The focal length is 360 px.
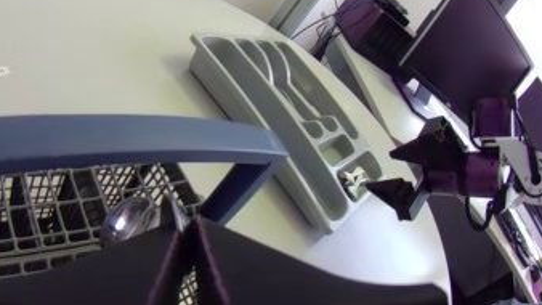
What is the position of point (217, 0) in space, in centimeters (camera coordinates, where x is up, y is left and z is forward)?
(38.2, 12.4, 85.5)

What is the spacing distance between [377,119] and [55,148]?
1034mm

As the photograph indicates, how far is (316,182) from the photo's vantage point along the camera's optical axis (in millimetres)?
556

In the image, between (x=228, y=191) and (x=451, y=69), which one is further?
(x=451, y=69)

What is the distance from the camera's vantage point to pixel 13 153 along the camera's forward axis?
0.082 metres

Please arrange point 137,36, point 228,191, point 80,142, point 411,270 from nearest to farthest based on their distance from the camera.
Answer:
point 80,142
point 228,191
point 137,36
point 411,270

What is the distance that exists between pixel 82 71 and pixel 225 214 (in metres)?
0.324

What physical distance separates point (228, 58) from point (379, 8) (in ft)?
2.934

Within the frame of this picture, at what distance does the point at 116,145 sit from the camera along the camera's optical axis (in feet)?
0.354

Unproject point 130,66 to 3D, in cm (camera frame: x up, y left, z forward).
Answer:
(12.4, 19.8, 48.1)

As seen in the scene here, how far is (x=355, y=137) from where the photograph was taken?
2.317 feet

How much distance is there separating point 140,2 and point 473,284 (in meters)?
2.555

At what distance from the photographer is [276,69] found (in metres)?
0.700

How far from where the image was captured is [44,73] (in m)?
0.370

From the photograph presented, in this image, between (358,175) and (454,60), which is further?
(454,60)

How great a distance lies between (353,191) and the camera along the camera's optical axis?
59.1 cm

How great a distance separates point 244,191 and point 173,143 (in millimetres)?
79

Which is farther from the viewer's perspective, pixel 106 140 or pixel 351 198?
pixel 351 198

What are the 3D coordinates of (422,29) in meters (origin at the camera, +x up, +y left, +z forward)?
(0.402, -0.539, 1.128)

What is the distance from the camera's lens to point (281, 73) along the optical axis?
697 mm

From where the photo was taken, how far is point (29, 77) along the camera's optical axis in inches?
13.82

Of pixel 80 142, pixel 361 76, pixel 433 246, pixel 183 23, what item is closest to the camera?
pixel 80 142

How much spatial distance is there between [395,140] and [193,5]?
0.646m
